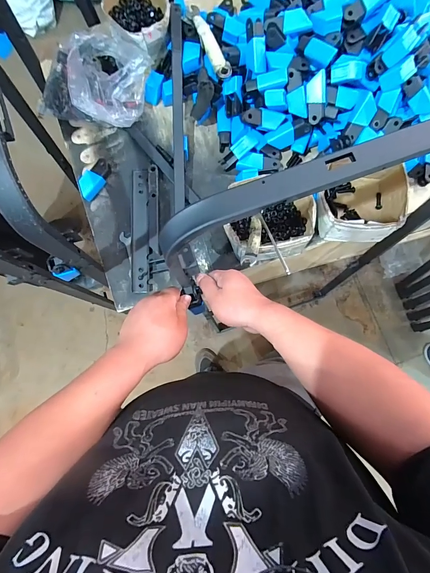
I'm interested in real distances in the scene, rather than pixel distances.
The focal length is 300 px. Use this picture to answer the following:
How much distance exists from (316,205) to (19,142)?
130.2 cm

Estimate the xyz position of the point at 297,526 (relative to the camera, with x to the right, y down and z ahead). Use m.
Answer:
(0.056, 0.163, 0.204)

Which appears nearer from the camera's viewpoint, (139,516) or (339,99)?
(139,516)

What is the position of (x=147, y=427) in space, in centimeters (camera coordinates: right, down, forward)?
(-6.9, 14.7, 31.6)

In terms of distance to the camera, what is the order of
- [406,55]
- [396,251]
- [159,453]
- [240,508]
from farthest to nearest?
[396,251], [406,55], [159,453], [240,508]

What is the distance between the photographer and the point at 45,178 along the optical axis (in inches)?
55.23

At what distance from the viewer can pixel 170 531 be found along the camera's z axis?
0.719 ft

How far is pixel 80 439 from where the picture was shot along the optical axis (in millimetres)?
327

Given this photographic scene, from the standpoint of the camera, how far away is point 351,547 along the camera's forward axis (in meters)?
0.184

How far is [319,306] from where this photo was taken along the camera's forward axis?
1366 millimetres

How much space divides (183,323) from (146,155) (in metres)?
0.406

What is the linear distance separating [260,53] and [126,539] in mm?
737

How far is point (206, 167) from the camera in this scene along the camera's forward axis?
640mm

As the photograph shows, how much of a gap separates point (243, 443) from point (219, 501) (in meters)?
0.054

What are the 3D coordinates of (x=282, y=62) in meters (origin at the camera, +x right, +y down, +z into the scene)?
(0.129, -0.430, 0.584)

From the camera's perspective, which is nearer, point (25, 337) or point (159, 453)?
point (159, 453)

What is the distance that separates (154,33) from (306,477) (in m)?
0.775

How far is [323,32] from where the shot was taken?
0.576 meters

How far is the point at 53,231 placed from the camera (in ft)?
1.273

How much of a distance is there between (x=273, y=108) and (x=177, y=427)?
578mm

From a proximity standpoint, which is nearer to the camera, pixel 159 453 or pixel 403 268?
pixel 159 453

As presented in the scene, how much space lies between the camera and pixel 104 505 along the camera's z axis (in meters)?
0.238

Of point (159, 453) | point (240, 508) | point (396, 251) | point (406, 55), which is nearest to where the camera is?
point (240, 508)
